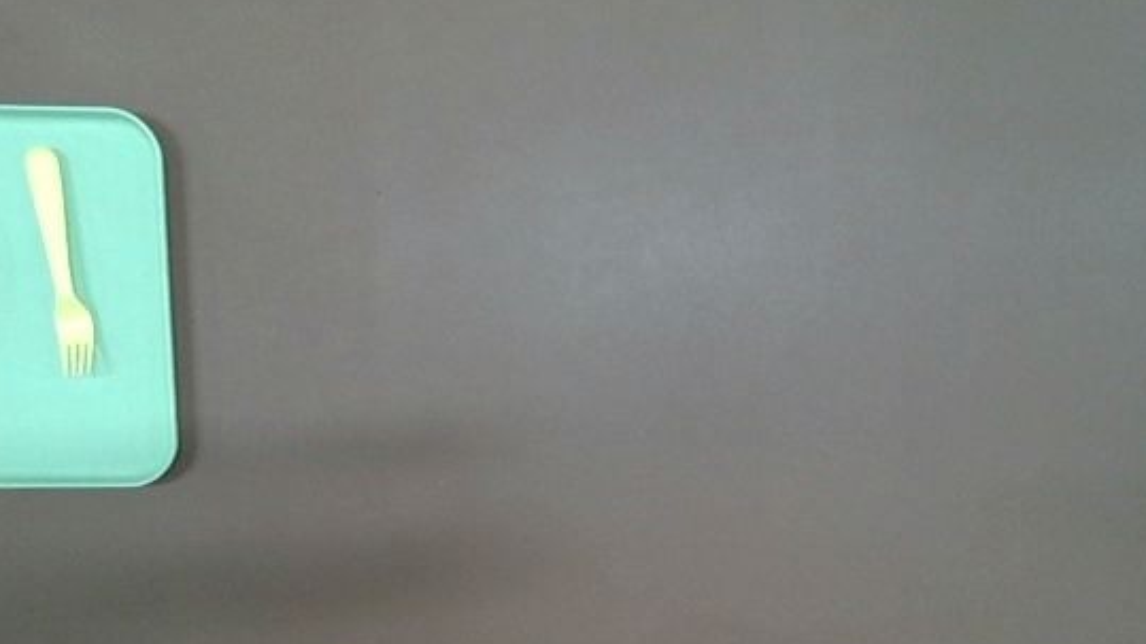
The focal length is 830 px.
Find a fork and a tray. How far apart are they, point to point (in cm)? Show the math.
Fork: at (62, 262), depth ≈ 57.7 cm
Tray: at (9, 409), depth ≈ 59.1 cm
Gap across the image ≈ 11.4 cm
Depth gap = 59.1 - 57.7 = 1.4 cm
Total distance = √(gap across the image² + depth gap²) = √(11.4² + 1.4²) = 11.5 cm
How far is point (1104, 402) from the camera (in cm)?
63.7
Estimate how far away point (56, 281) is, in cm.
57.9
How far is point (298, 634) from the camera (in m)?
0.63
